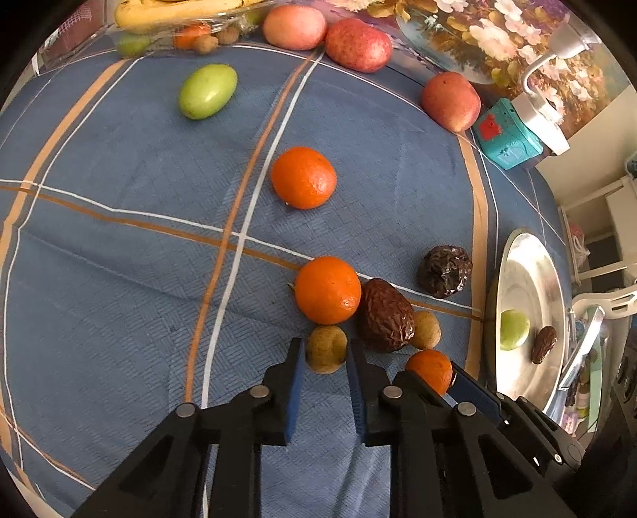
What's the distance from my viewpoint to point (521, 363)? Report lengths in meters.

Approximately 0.208 metres.

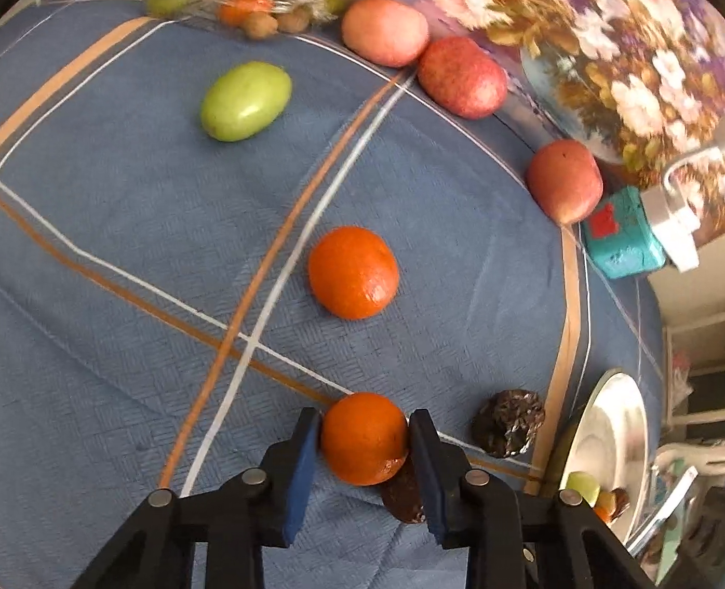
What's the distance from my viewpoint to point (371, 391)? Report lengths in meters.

Approximately 0.138 metres.

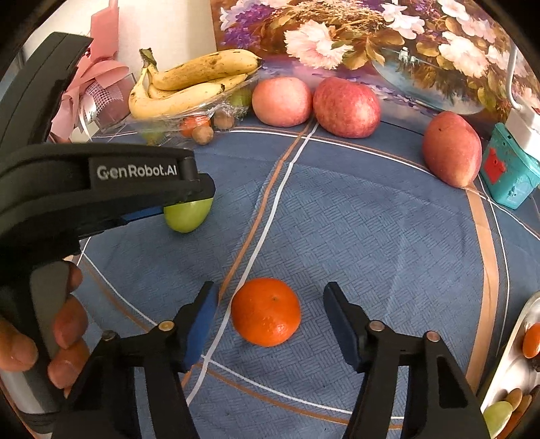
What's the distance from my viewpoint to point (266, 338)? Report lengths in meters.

Approximately 0.096 metres.

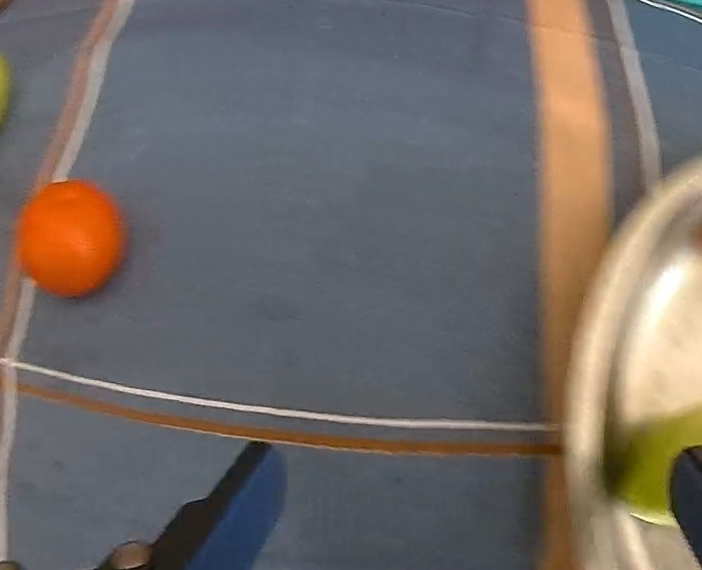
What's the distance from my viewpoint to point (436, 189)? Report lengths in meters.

Approximately 0.175 metres.

